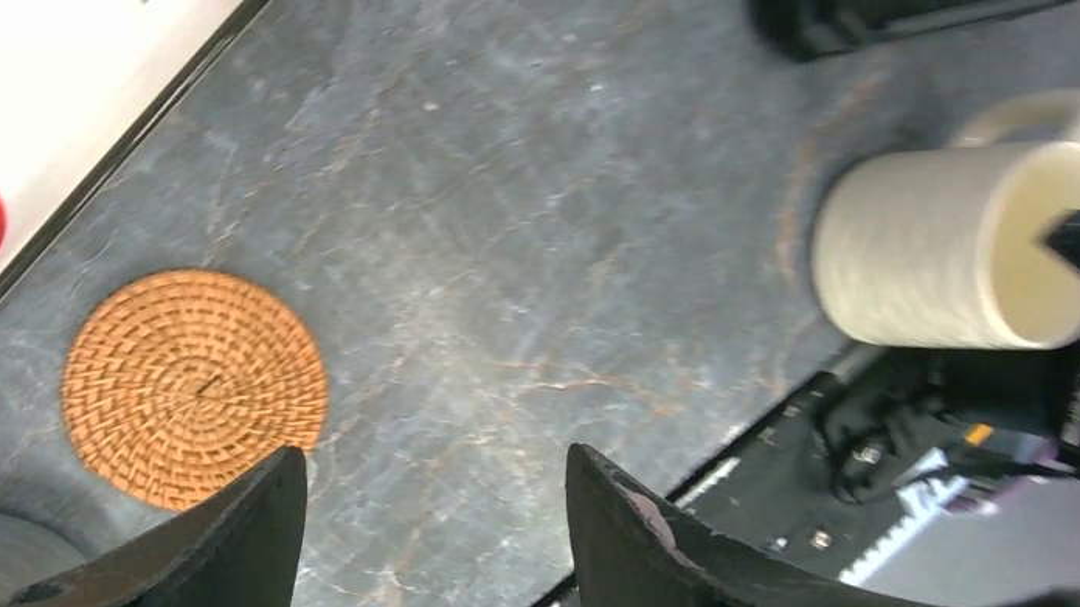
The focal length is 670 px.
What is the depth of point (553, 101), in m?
0.297
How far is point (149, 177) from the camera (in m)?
0.252
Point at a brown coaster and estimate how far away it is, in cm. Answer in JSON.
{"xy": [196, 376], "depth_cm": 26.6}
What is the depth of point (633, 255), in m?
0.322
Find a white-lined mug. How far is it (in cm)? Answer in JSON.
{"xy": [941, 275], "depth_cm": 29.4}
